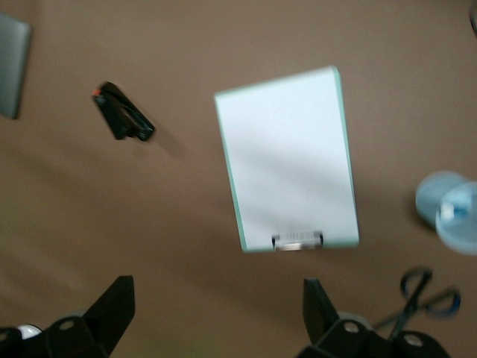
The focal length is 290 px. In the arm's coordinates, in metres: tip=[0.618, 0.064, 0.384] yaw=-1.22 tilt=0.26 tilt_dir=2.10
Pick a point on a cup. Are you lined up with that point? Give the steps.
Cup: pixel (446, 195)
Where the gripper would land: (285, 179)
Gap right in the image ≈ 0.227 m
Gap up in the image ≈ -0.001 m
Image right, in the arm's axes = (cos(yaw), sin(yaw)) = (cos(-1.22), sin(-1.22)) = (0.344, -0.939)
Image up, in the arm's axes = (-sin(yaw), cos(yaw)) = (0.939, 0.344)
Move = gap right * image right + gap up * image up = 0.227 * (0.344, -0.939) + (-0.001) * (0.939, 0.344) = (0.077, -0.213) m
New position = tip + move = (0.618, 0.064) + (0.077, -0.213) = (0.695, -0.149) m
Length of the move = sqrt(0.077^2 + (-0.213)^2) = 0.226 m
Lined up (within 0.02 m)? 0.226 >= 0.02, so no
